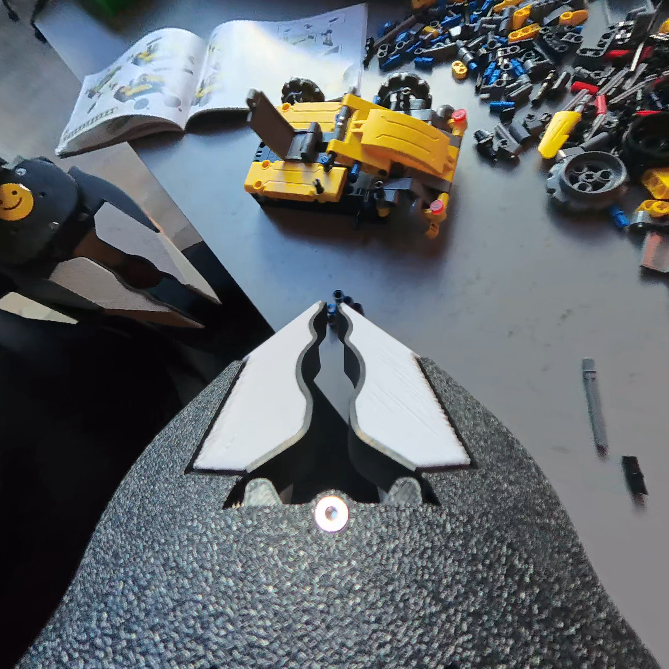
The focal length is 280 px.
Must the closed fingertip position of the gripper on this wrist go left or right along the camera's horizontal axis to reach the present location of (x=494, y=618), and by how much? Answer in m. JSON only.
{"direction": "right", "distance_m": 0.023}

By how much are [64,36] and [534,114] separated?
26.03 inches

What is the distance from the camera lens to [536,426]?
0.146m

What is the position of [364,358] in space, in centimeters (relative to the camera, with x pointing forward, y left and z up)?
(9.7, -1.0, -0.8)

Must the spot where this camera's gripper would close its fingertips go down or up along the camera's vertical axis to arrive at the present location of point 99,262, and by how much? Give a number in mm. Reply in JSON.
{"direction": "up", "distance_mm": 41}

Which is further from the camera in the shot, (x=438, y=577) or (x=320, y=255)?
(x=320, y=255)

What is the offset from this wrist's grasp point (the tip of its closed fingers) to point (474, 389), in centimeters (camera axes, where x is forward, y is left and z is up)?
(0.5, -7.9, -4.5)

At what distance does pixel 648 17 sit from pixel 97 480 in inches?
19.37

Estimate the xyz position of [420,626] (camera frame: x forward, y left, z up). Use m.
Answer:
(0.039, -0.012, -0.041)

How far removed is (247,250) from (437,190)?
0.476 ft

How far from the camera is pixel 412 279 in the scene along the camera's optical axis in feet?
0.610

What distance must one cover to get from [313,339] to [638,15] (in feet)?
1.011

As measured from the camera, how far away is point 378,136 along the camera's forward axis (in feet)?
0.533

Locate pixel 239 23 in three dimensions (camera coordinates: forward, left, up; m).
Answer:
(0.297, 0.101, 0.329)

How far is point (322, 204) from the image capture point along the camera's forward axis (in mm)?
206

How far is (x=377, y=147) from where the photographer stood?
0.536 feet

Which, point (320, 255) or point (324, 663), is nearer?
point (324, 663)

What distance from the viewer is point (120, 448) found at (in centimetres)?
22.5

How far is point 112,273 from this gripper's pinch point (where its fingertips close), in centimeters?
16.4

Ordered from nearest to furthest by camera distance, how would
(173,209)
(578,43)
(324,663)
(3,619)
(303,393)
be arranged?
(324,663) < (303,393) < (3,619) < (578,43) < (173,209)

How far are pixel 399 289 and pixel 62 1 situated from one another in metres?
0.766

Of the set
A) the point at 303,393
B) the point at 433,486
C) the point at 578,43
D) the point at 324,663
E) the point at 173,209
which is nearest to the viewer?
the point at 324,663

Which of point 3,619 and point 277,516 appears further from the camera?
point 3,619

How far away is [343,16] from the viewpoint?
0.914 feet

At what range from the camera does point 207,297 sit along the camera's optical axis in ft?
0.692

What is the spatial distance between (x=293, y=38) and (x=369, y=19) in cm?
7.8

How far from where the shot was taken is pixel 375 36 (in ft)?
0.862
